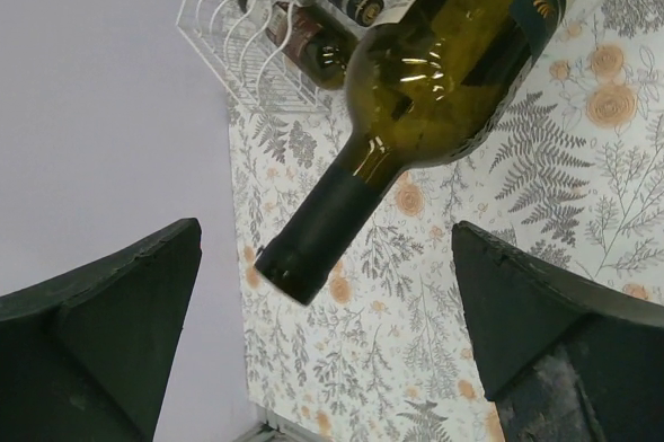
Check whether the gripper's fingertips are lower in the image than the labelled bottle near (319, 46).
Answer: Yes.
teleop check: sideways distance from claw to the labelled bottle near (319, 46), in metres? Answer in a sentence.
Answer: Lining my fingers up with the labelled bottle near (319, 46) takes a sideways move of 0.012 metres left.
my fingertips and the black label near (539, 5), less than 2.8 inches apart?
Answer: No
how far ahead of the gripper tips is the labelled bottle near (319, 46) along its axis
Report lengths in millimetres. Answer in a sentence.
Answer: Along where the gripper points, the separation between its tips and the labelled bottle near (319, 46) is 353 millimetres.
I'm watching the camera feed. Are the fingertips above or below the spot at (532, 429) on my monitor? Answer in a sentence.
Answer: In the picture, the fingertips are above the spot at (532, 429).
